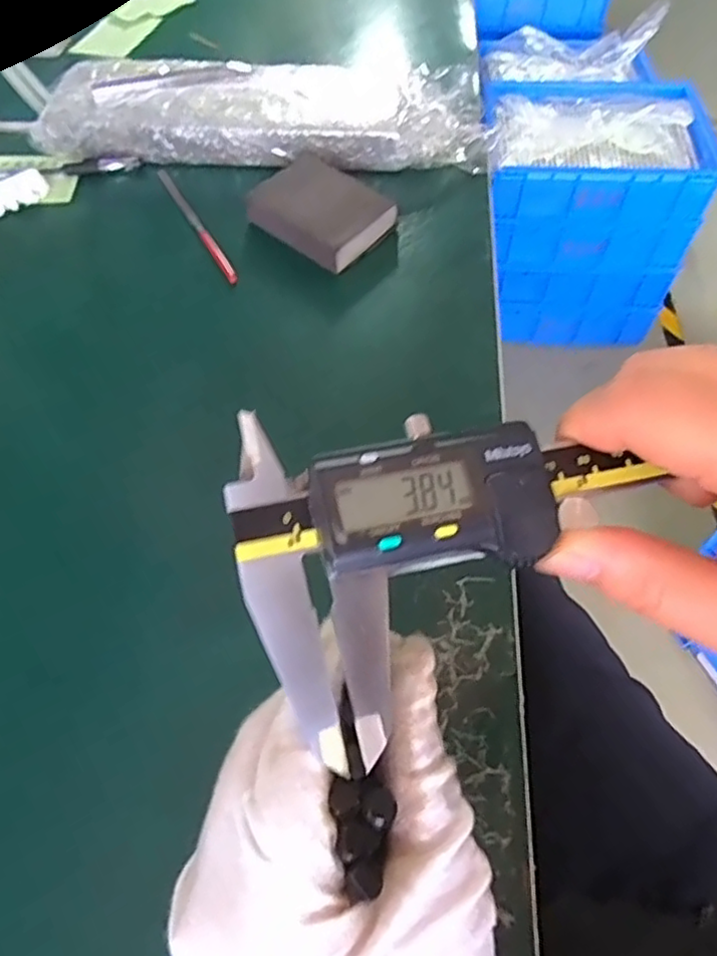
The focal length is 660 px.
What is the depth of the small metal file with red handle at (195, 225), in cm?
52.3
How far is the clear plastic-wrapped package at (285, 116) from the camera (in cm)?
56.2
